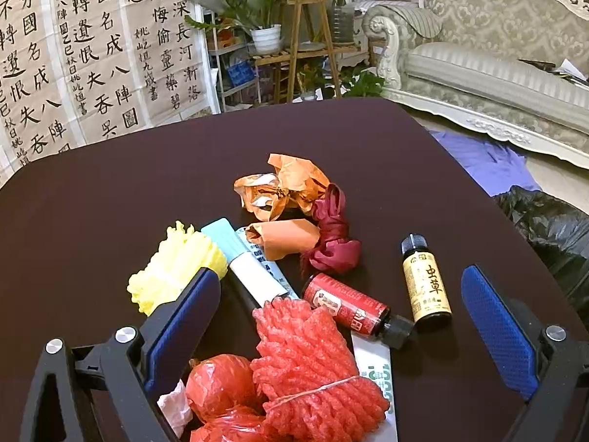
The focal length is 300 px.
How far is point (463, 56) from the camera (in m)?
1.46
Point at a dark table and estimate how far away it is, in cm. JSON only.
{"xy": [92, 211], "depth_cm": 25.5}
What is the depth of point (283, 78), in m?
1.69
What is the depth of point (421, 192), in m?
0.28
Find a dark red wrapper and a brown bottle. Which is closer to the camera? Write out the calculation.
Dark red wrapper: at (336, 240), depth ≈ 20.9 cm
Brown bottle: at (426, 284), depth ≈ 17.7 cm
Depths: 17.7 < 20.9
Closer to the camera: brown bottle
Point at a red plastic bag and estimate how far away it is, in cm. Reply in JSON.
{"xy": [233, 436], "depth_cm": 9.1}
